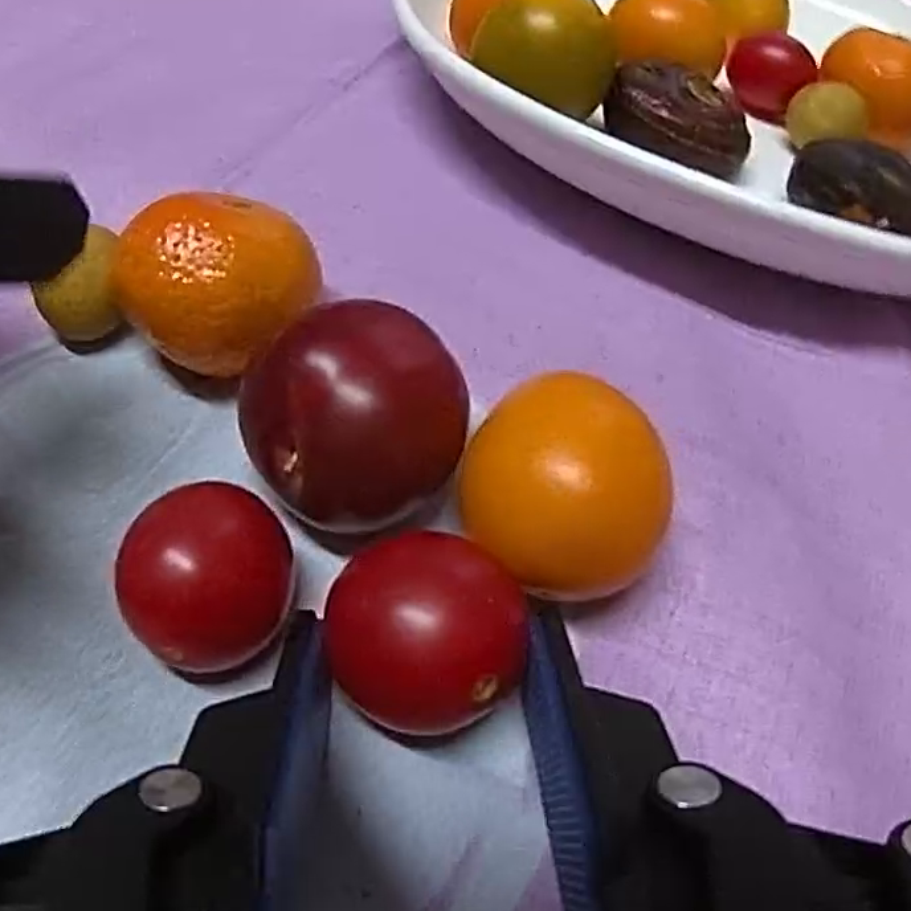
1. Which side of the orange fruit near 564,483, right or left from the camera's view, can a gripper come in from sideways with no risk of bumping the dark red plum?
right
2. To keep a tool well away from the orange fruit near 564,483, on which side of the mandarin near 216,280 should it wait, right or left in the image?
left
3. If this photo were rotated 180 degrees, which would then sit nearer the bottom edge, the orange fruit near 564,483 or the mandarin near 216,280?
the mandarin
